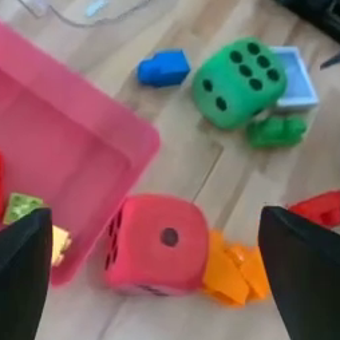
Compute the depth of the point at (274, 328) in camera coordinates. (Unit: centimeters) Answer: 47.9 cm
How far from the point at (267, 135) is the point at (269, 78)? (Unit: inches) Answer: 2.9 in
